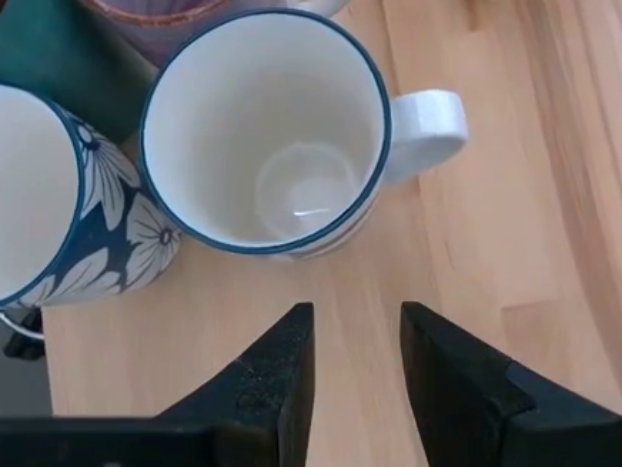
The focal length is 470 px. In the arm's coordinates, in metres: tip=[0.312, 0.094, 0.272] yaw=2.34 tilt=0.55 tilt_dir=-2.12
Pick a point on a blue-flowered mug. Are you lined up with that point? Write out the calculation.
Blue-flowered mug: pixel (23, 223)
Going straight down, the gripper lands at: (378, 318)
Error right in the image ≈ -0.120 m
Error up in the image ≈ 0.033 m
Image right, in the arm's axes = (cos(yaw), sin(yaw)) = (cos(2.34), sin(2.34)) = (-0.696, 0.718)
Image up, in the arm's axes = (-sin(yaw), cos(yaw)) = (-0.718, -0.696)
Move = error right · image right + error up · image up = -0.120 · (-0.696, 0.718) + 0.033 · (-0.718, -0.696) = (0.060, -0.109) m
New position = tip + move = (0.312, 0.094) + (0.060, -0.109) = (0.372, -0.015) m
Distance to move = √(0.060² + (-0.109)²) = 0.124 m
Lined up (within 0.02 m)? 0.124 ≥ 0.02, so no
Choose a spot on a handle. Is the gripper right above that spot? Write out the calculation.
Handle: pixel (428, 110)
Going straight down, the gripper lands at: (378, 318)
Error right in the image ≈ 0.020 m
Error up in the image ≈ 0.070 m
Image right, in the arm's axes = (cos(yaw), sin(yaw)) = (cos(2.34), sin(2.34)) = (-0.696, 0.718)
Image up, in the arm's axes = (-sin(yaw), cos(yaw)) = (-0.718, -0.696)
Move = error right · image right + error up · image up = 0.020 · (-0.696, 0.718) + 0.070 · (-0.718, -0.696) = (-0.064, -0.034) m
New position = tip + move = (0.312, 0.094) + (-0.064, -0.034) = (0.248, 0.060) m
Distance to move = √((-0.064)² + (-0.034)²) = 0.072 m
Lined up (within 0.02 m)? 0.072 ≥ 0.02, so no
